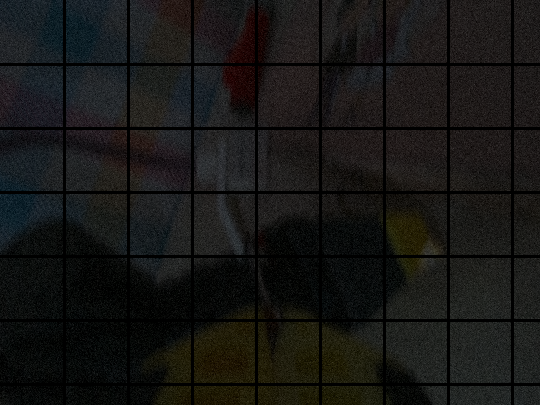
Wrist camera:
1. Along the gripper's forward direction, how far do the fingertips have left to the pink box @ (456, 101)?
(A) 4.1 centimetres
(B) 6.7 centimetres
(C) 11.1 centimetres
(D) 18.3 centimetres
B
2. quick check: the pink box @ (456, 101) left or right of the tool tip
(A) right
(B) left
A
